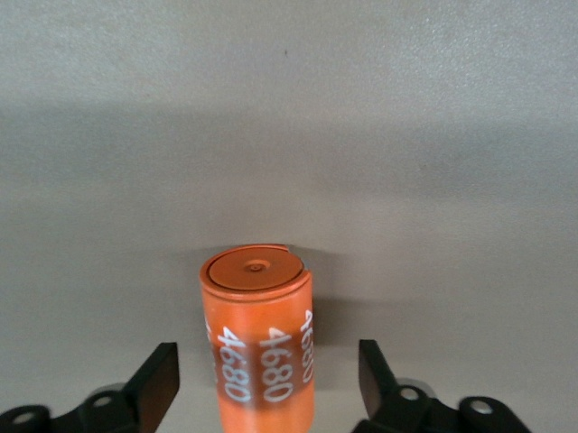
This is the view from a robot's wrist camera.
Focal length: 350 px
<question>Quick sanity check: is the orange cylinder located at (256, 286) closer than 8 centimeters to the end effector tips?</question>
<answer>yes</answer>
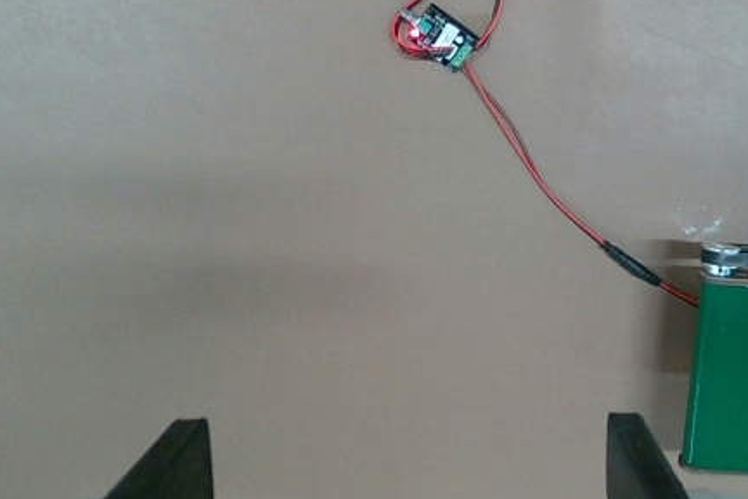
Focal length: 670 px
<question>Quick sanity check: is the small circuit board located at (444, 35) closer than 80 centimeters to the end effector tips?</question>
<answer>yes</answer>
